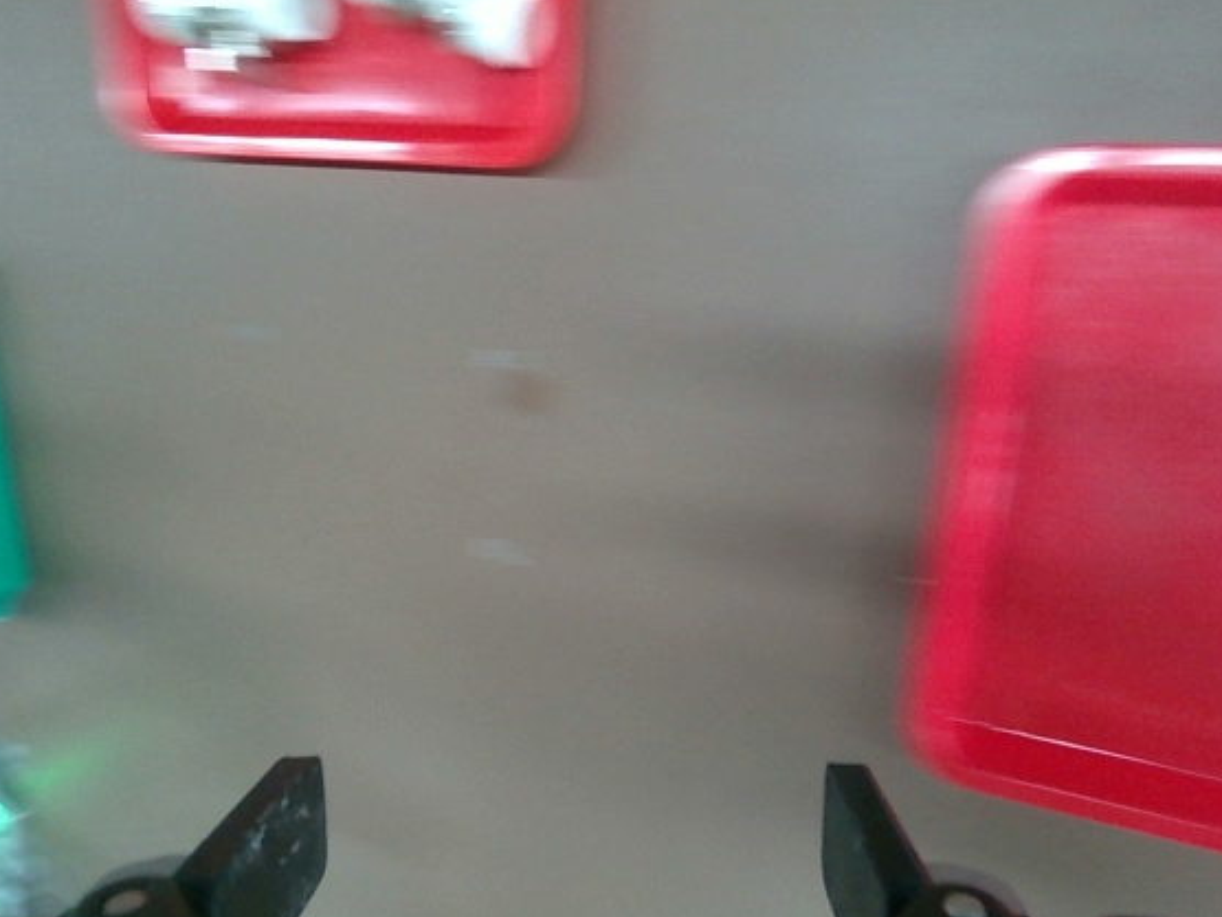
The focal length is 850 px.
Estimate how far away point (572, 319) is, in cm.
52.0
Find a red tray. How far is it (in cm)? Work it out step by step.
Pixel: (1124, 665)
Opposite edges: (1121, 150), (1121, 823)
Span in pixels = 823 - 150 = 673 px
Real span: about 33.6 cm
Depth = focal length * real span / span in pixels = 850 * 33.6 / 673 = 42.4 cm
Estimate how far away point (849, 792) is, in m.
0.134
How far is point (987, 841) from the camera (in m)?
0.506
